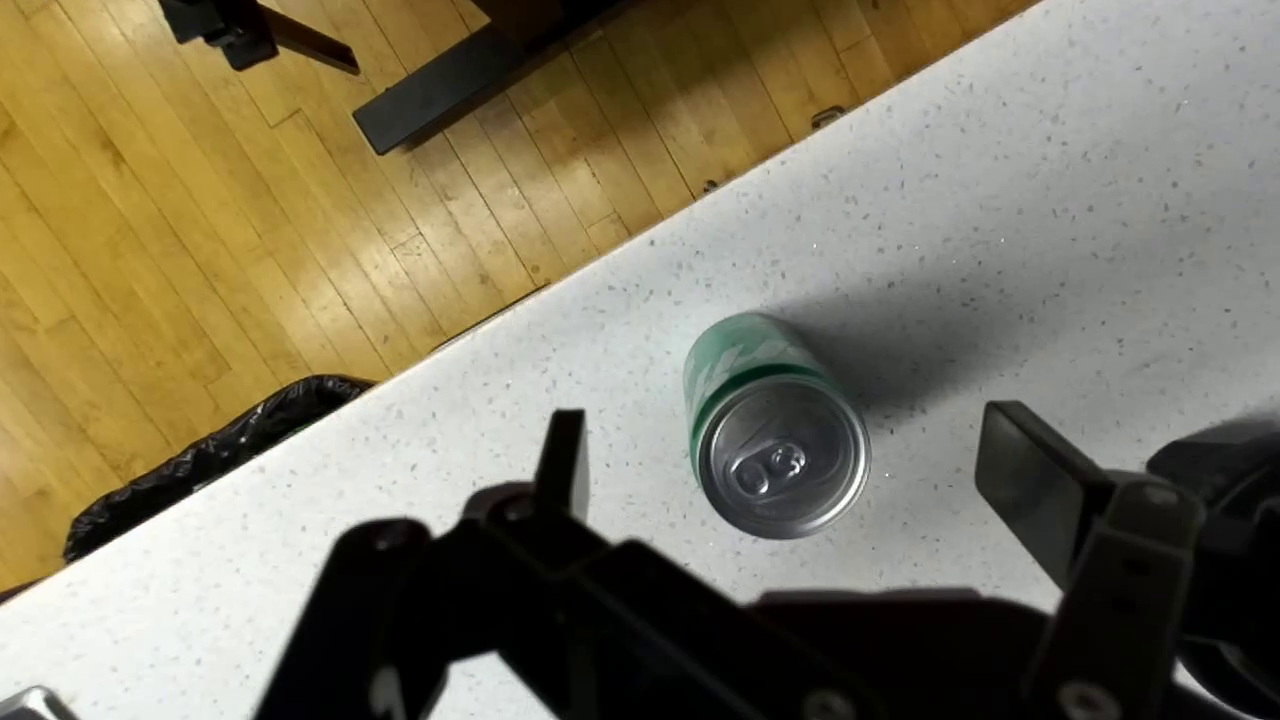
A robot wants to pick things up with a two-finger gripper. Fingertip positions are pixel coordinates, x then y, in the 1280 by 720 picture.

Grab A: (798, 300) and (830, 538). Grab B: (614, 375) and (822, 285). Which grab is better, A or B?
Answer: A

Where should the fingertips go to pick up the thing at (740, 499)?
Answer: [[670, 477], [869, 375]]

